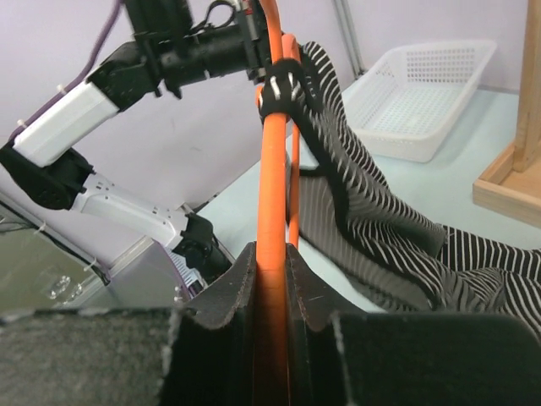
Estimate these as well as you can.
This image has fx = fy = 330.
Depth of the spot at 22,145 from the viewer? Round it. Say it as you would aloud.
forty-seven centimetres
Depth of the spot at 300,287 from the viewer? Round it. Say it as you would aloud.
nine centimetres
Depth of the spot at 49,221 from the viewer? Round it. Say it as you would aloud.
eighty-one centimetres
Depth of the spot at 177,240 from the viewer? Round it. Say it as you would aloud.
sixty-four centimetres
Depth of the spot at 244,112 from the viewer? Round it. Say it as you would aloud.
ninety-eight centimetres
Depth of the spot at 484,55 from the viewer? Round it. Say it as you would aloud.
seventy-two centimetres
Estimate the distance between the camera and the spot at 270,135. Round it. Say it as you would aloud.
fourteen centimetres
